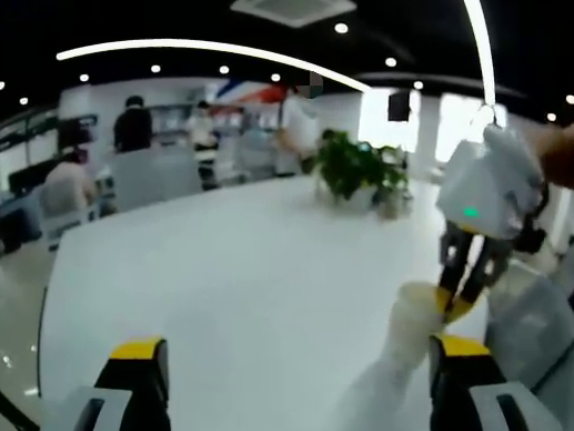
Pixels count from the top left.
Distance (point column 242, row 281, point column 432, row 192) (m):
1.513
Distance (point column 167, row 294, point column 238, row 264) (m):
0.175
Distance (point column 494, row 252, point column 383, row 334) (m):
0.233
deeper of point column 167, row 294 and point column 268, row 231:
point column 268, row 231
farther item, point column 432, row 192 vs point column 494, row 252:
point column 432, row 192
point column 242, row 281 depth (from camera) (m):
0.456
